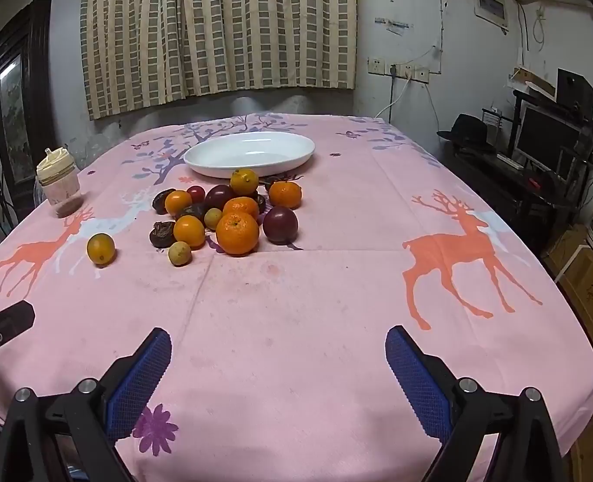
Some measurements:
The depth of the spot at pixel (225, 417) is 13.6 centimeters.
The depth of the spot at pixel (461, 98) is 113.0 centimeters.
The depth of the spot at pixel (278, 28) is 94.8 centimeters.
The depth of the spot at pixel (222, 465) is 10.9 centimeters.
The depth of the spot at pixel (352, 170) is 46.4 centimeters.
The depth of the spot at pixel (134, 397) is 6.4 centimeters.
